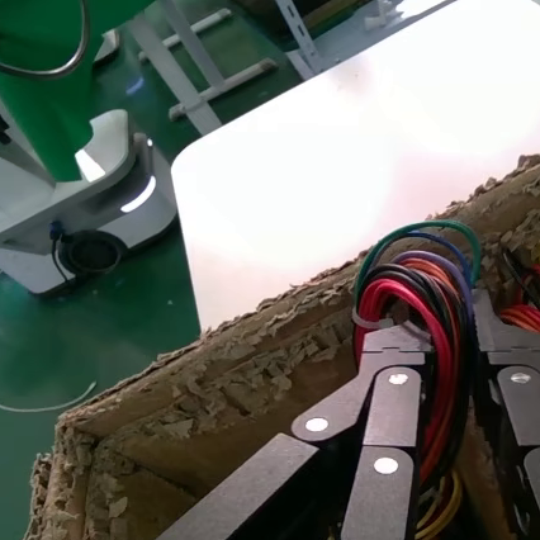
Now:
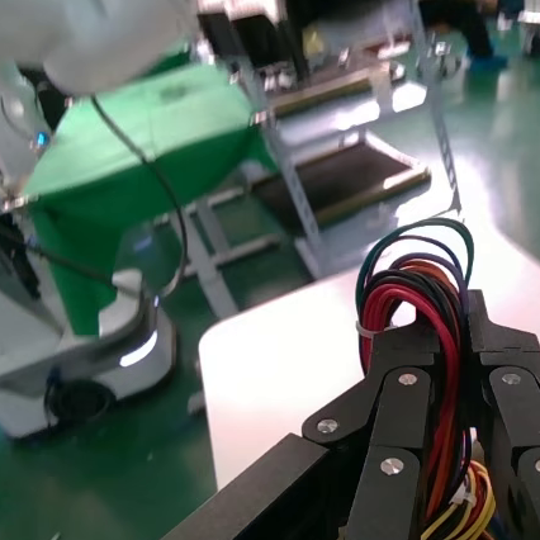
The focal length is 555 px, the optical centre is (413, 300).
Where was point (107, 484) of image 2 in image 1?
[133, 332]
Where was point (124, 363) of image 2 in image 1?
[127, 211]
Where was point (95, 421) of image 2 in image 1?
[111, 273]
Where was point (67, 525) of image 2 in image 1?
[103, 372]
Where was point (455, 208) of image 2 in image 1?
out of view
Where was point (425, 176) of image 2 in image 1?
out of view
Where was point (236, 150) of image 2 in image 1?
out of view
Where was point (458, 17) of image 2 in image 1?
out of view
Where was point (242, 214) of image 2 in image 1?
[235, 41]
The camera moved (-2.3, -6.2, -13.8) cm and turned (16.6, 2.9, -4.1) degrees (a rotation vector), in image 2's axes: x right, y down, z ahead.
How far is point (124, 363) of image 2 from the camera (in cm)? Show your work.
Match in image 1: (127, 211)
Lens distortion: small
Corrected for the turn = (127, 211) rotated by (-16.6, -2.9, 4.1) degrees = (95, 351)
Shift in x = 95 - 124 = -29 px
Pixels from centre = 95 - 413 = -318 px
Depth = (focal length × move right - pixels from centre × move ahead) / shift = (555 × (-2.3) - (-318) × (-13.8)) / (-29) = (-1276.5 - 4388.4) / (-29) = -5664.9 / (-29) = 195.3 cm
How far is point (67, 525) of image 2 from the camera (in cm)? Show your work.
Match in image 1: (103, 372)
Lens distortion: small
Corrected for the turn = (103, 372) rotated by (-16.6, -2.9, 4.1) degrees = (27, 525)
Shift in x = 27 - 67 = -40 px
Pixels from centre = 27 - 413 = -386 px
Depth = (focal length × move right - pixels from centre × move ahead) / shift = (555 × (-2.3) - (-386) × (-13.8)) / (-40) = (-1276.5 - 5326.8) / (-40) = -6603.3 / (-40) = 165.1 cm
